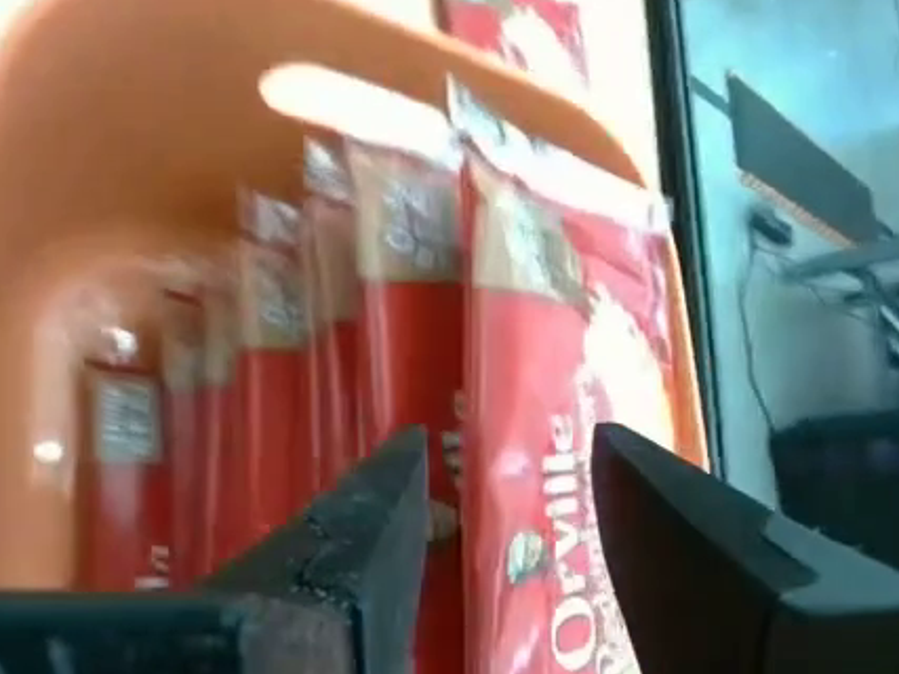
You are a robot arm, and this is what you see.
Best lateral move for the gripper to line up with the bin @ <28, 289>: left.
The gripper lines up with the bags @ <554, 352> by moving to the right.
